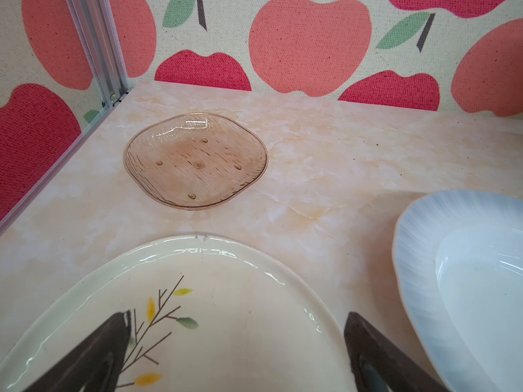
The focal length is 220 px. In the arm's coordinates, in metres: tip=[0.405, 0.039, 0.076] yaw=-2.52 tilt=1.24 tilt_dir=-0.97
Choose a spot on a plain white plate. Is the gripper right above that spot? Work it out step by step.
Plain white plate: pixel (473, 269)
Going straight down, the gripper lands at: (230, 356)
Offset right in the image ≈ 0.210 m
Offset up in the image ≈ 0.061 m
Image right, in the arm's axes = (cos(yaw), sin(yaw)) = (cos(-2.52), sin(-2.52)) = (-0.813, -0.582)
Image up, in the arm's axes = (-sin(yaw), cos(yaw)) = (0.582, -0.813)
Move = offset right · image right + offset up · image up = 0.210 · (-0.813, -0.582) + 0.061 · (0.582, -0.813) = (-0.135, -0.172) m
New position = tip + move = (0.405, 0.039) + (-0.135, -0.172) = (0.270, -0.133) m
Length of the move = √((-0.135)² + (-0.172)²) = 0.219 m
Lined up (within 0.02 m)? 0.219 ≥ 0.02, so no
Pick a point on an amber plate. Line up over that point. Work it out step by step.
Amber plate: pixel (194, 162)
Going straight down, the gripper lands at: (230, 356)
Offset right in the image ≈ -0.046 m
Offset up in the image ≈ 0.179 m
Image right, in the arm's axes = (cos(yaw), sin(yaw)) = (cos(-2.52), sin(-2.52)) = (-0.813, -0.582)
Image up, in the arm's axes = (-sin(yaw), cos(yaw)) = (0.582, -0.813)
Move = offset right · image right + offset up · image up = -0.046 · (-0.813, -0.582) + 0.179 · (0.582, -0.813) = (0.142, -0.119) m
New position = tip + move = (0.405, 0.039) + (0.142, -0.119) = (0.547, -0.080) m
Length of the move = √(0.142² + (-0.119)²) = 0.185 m
Already lined up (within 0.02 m)? 0.185 ≥ 0.02, so no
